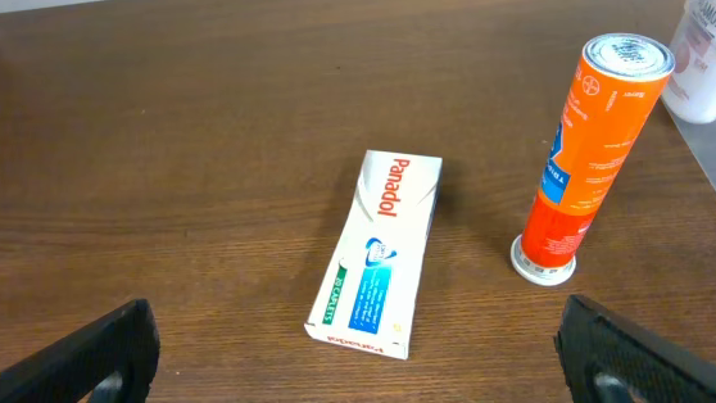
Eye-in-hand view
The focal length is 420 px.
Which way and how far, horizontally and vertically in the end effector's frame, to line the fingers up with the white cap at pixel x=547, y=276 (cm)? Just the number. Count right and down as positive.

10.2, 7.9

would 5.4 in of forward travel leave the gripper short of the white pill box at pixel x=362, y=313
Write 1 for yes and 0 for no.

0

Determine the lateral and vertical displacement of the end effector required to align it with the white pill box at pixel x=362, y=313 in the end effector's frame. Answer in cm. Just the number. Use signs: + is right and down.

0.1, 7.9

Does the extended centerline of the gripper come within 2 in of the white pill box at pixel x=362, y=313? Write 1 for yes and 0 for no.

0

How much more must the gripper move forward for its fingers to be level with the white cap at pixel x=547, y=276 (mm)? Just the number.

109

